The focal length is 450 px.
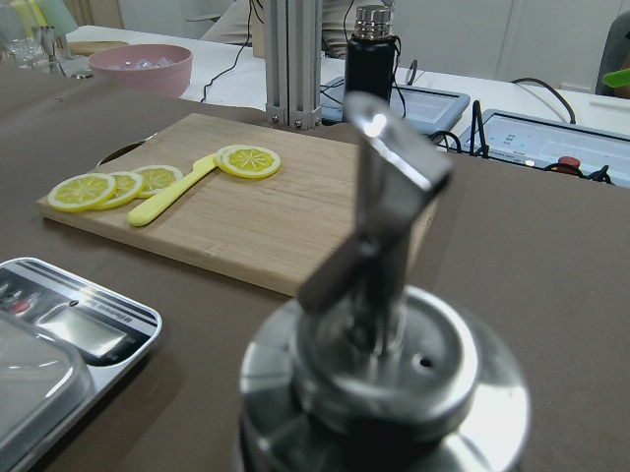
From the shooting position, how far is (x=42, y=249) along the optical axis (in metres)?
0.377

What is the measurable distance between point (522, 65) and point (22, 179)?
87.63 inches

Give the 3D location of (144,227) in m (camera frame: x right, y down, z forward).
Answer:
(-0.142, -0.006, 0.375)

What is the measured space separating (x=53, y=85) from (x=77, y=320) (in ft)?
1.908

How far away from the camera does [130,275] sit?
1.151ft

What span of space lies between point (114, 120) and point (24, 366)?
1.454 ft

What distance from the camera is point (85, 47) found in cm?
129.9

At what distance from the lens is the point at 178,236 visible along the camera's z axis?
0.367 meters

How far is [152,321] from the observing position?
0.285 m

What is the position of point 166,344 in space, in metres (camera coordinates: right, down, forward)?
(-0.097, 0.072, 0.296)

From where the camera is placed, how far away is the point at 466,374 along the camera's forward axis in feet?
0.525

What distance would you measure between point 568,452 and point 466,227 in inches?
8.30

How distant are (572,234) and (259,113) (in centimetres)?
40.4

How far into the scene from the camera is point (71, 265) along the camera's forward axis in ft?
1.180

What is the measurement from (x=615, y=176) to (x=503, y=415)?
2.041 feet

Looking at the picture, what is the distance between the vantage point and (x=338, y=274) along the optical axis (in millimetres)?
148

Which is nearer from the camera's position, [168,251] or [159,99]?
[168,251]

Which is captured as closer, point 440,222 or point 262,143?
point 440,222

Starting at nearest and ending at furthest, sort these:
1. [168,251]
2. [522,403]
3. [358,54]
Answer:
[522,403] < [168,251] < [358,54]

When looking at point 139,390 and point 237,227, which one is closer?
point 139,390

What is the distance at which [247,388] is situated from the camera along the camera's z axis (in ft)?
0.559

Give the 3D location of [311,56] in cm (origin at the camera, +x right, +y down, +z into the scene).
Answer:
(-0.5, -20.7, 52.8)

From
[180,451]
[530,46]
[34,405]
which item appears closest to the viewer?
[34,405]
